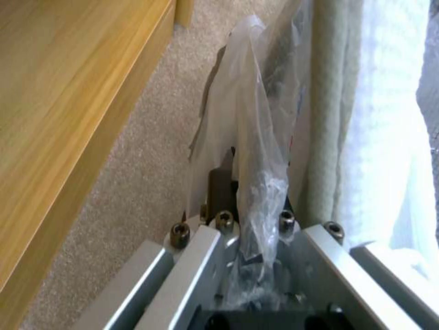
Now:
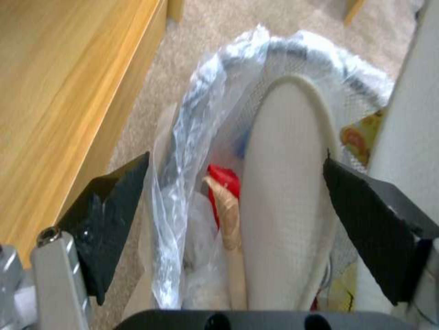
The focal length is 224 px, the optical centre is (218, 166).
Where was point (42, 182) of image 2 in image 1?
[46, 165]
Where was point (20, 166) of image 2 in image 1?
[29, 149]
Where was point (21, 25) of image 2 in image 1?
[40, 24]
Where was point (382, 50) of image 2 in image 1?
hidden
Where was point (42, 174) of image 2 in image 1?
[46, 158]
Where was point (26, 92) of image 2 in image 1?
[39, 85]
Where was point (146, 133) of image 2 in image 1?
[145, 130]
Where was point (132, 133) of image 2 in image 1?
[132, 129]
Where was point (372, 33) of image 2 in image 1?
hidden
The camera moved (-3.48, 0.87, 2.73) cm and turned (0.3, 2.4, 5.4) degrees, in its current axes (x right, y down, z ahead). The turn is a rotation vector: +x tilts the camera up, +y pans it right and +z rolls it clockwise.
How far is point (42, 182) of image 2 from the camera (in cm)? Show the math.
In image 1: (46, 165)
Lens distortion: small
With the camera's turn undone = (46, 165) rotated by (-0.3, -2.4, -5.4) degrees = (31, 183)
Shift in x = 31 - 42 = -11 px
Pixels from centre = 31 - 218 = -187 px
Depth = (focal length * move right - pixels from centre * move ahead) / shift = (224 * (-3.48) - (-187) * 2.73) / (-11) = (-779.52 - (-510.51)) / (-11) = -269.01 / (-11) = 24.5 cm
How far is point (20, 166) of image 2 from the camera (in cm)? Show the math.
In image 1: (29, 149)
Lens distortion: small
With the camera's turn undone = (29, 149) rotated by (-0.3, -2.4, -5.4) degrees = (12, 169)
Shift in x = 12 - 20 = -8 px, too small to triangulate
Depth ~ 24.0 cm
